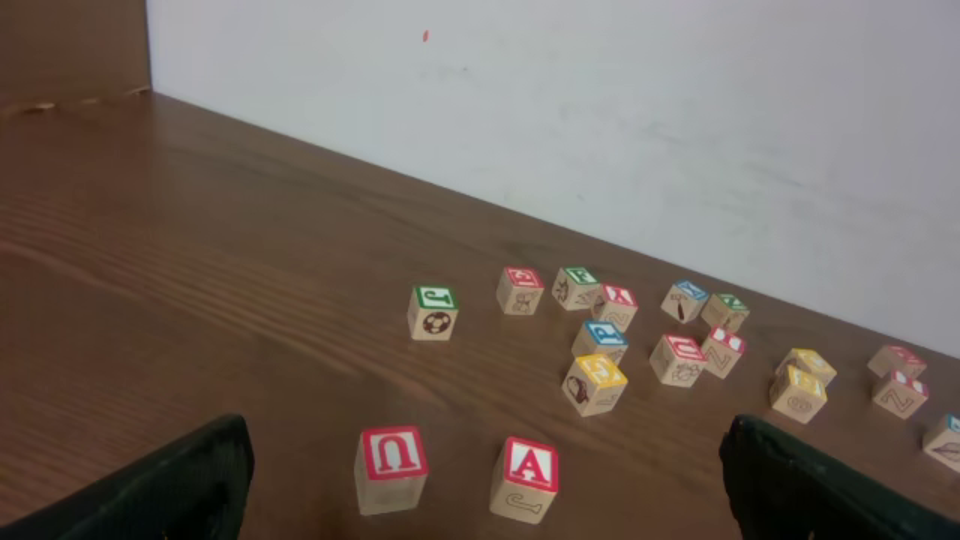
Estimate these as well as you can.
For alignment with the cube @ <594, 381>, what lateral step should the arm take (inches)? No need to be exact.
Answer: 3 to the right
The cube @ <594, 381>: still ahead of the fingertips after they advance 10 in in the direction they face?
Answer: Nope
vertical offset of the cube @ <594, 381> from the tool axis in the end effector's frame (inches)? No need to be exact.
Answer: 6 down
